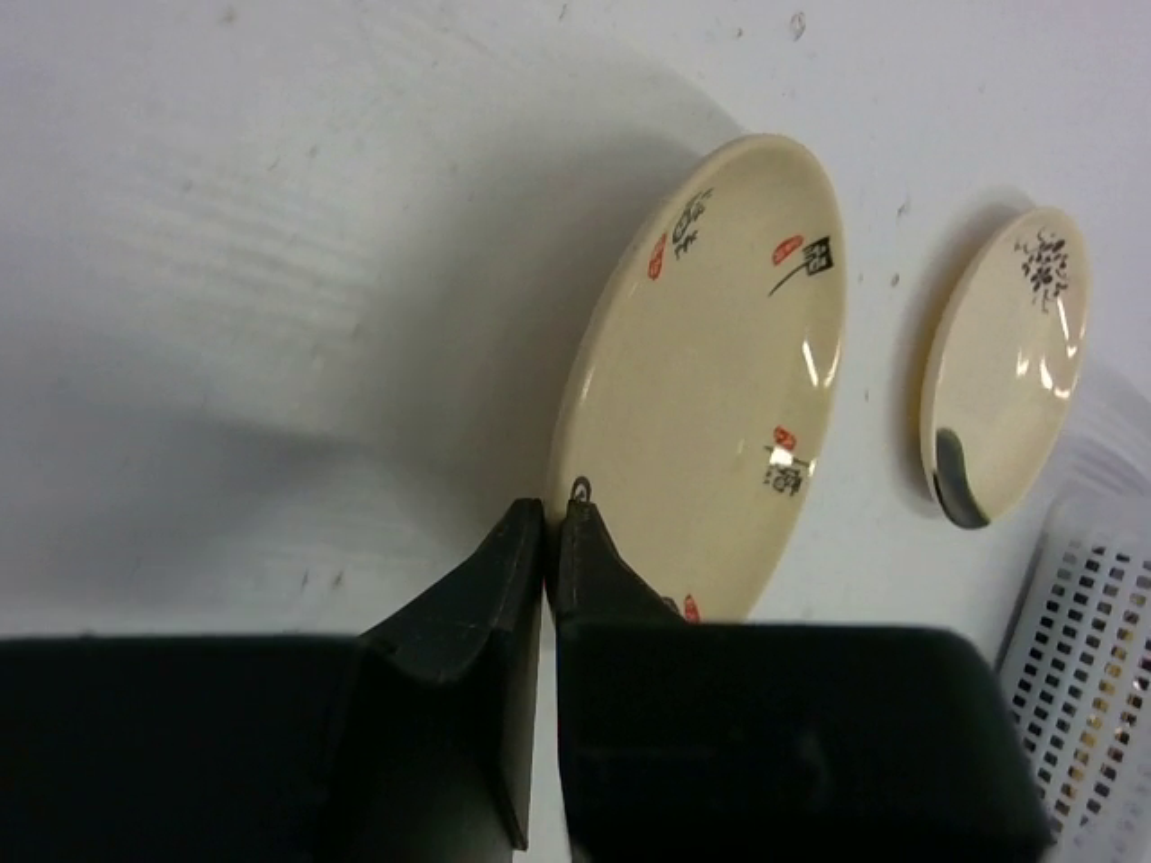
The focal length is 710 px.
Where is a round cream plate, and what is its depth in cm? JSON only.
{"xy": [1004, 360], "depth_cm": 34.1}
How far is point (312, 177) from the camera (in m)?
0.139
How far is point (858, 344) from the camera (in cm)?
26.6
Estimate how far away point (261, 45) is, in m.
0.129
